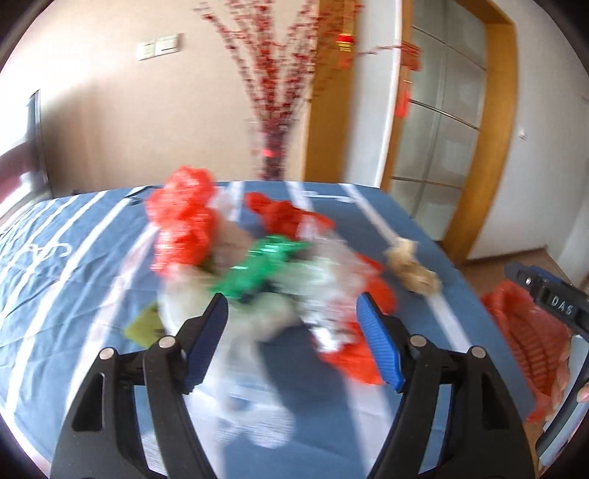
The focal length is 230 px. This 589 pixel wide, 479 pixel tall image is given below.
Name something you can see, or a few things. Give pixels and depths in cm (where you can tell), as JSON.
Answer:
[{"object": "tan crumpled wad", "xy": [412, 269], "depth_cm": 25.7}, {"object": "green bag", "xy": [261, 269], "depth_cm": 18.7}, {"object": "blue striped tablecloth", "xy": [74, 280]}]

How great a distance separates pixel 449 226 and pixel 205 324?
197.2cm

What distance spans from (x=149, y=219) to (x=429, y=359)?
0.420m

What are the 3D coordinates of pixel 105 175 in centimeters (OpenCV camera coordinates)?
(-87.6, -30.6, 75.0)

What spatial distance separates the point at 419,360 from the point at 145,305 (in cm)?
24.7

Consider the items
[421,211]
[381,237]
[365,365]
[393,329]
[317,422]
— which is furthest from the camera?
[421,211]

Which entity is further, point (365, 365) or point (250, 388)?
point (365, 365)

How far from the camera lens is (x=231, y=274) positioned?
185 millimetres

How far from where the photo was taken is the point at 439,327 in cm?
20.5

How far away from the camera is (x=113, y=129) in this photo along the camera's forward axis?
0.647 meters

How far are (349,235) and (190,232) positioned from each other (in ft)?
0.762

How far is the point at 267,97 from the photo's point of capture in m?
0.447

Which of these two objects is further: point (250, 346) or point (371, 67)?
point (371, 67)

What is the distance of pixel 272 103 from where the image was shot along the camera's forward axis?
18.09 inches

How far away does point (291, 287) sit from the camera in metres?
0.191

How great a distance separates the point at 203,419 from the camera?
121 mm

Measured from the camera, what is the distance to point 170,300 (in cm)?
16.1

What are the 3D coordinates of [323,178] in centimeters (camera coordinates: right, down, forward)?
(12.5, -25.8, 91.5)
